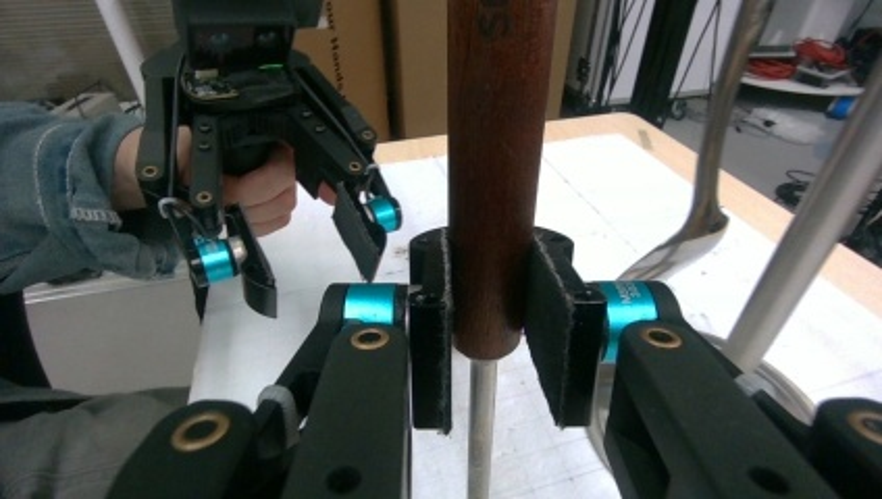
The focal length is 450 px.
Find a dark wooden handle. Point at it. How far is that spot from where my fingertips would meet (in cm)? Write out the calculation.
Where the fingertips would meet: pixel (477, 274), depth ~ 11.2 cm
Dark wooden handle: pixel (500, 30), depth ~ 7.3 cm
Forward = object depth - fingertip depth = 7.3 - 11.2 = -3.9 cm
Right of the fingertips ~ 0.1 cm
Down from the fingertips ~ -4.2 cm
Total distance = sqrt(forward**2 + right**2 + down**2) = sqrt((-3.9)**2 + 0.1**2 + (-4.2)**2) = 5.7 cm
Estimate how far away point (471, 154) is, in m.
0.08
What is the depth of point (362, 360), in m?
0.06
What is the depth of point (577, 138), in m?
0.60
